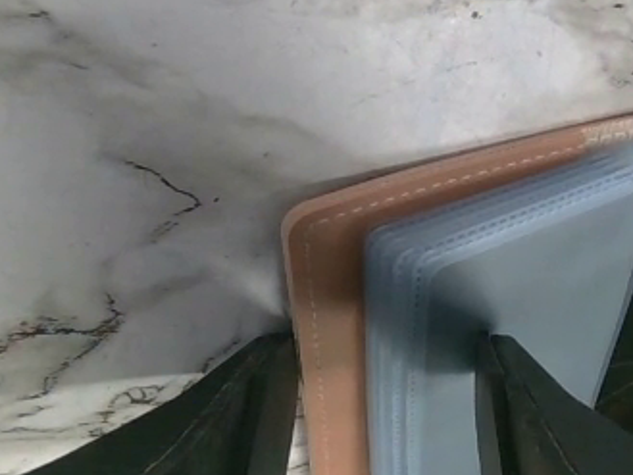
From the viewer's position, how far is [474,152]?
131 mm

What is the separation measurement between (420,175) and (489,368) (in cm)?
3.6

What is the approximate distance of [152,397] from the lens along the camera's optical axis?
0.15 meters

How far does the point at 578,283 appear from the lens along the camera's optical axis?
0.15 metres

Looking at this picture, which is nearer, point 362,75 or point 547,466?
point 547,466

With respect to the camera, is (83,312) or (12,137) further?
(83,312)

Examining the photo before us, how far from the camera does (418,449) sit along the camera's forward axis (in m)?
0.16

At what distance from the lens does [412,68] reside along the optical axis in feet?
0.38

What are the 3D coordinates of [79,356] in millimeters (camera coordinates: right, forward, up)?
(-41, 137, -21)

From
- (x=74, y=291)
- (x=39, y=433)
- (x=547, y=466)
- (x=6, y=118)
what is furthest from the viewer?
(x=39, y=433)

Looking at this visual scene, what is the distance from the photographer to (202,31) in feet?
0.34

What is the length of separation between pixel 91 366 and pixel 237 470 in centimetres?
4.0

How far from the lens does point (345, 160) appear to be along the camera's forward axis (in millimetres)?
125

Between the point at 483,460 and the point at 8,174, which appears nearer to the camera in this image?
the point at 8,174

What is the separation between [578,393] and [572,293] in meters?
0.04

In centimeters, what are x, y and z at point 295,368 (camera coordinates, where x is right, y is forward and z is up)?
(-0.4, 15.4, -2.6)

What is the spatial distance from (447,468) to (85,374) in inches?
3.30

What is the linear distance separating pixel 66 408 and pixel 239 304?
0.124ft

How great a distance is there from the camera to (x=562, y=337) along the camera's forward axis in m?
0.16

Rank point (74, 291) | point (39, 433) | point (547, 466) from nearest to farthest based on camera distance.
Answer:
point (547, 466)
point (74, 291)
point (39, 433)

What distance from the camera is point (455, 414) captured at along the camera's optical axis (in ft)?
0.53

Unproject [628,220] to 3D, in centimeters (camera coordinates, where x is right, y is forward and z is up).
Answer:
(6.1, 14.2, 0.3)

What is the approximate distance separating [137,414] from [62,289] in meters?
0.04
